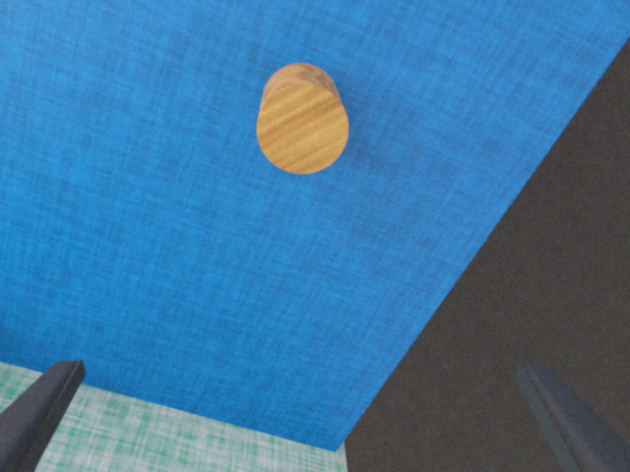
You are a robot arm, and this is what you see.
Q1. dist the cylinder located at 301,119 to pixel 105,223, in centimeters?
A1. About 18.3 centimeters.

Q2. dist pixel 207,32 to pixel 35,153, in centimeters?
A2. About 14.6 centimeters.

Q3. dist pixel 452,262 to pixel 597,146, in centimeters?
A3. About 120.3 centimeters.

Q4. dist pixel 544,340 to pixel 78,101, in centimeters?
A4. About 173.4 centimeters.

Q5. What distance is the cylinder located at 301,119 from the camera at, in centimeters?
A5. I'd say 26.3 centimeters.

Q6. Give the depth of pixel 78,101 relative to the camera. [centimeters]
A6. Roughly 31.2 centimeters from the viewpoint.

